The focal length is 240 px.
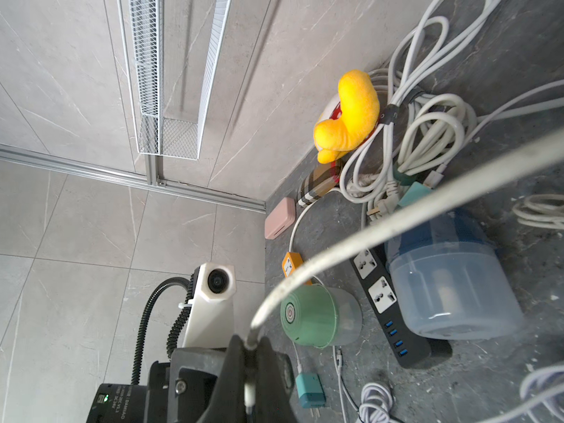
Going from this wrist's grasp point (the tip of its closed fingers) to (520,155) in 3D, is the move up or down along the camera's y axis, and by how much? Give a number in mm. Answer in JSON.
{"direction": "up", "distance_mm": 63}

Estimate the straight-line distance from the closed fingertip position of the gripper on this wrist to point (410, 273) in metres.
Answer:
0.198

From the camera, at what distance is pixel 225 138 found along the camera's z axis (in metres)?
0.651

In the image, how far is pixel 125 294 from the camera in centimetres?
65.9

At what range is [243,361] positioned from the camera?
0.078 meters

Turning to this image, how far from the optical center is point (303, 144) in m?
0.683

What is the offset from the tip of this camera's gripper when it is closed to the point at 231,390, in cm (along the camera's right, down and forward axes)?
(-0.4, -0.4, -2.9)

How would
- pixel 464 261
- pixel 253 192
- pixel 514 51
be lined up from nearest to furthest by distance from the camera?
pixel 464 261 < pixel 514 51 < pixel 253 192

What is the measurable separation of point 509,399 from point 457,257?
0.133 meters

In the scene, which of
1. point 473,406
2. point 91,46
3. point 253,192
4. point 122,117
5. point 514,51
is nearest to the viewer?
point 473,406

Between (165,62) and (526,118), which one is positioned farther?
(165,62)

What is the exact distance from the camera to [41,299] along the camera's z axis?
567 mm

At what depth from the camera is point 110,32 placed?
0.404 metres

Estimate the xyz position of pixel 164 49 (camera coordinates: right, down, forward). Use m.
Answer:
(-0.232, -0.297, 0.440)

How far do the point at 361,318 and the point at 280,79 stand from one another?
0.455 meters

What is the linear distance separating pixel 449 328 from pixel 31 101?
88.3 cm

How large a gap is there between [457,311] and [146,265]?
0.768 metres

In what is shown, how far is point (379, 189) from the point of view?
14.04 inches

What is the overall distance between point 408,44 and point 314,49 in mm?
155

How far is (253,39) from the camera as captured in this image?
0.436 meters

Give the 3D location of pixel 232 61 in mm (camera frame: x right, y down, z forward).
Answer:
(-101, -281, 467)

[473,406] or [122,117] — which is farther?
[122,117]

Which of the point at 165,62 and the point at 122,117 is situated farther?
the point at 122,117

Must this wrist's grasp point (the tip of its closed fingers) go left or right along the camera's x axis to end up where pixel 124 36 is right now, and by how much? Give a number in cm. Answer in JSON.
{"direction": "left", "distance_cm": 24.4}

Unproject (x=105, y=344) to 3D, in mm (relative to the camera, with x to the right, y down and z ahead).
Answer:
(-488, 341, 598)

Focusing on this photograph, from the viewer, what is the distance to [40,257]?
0.596m

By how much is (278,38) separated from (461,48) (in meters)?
0.277
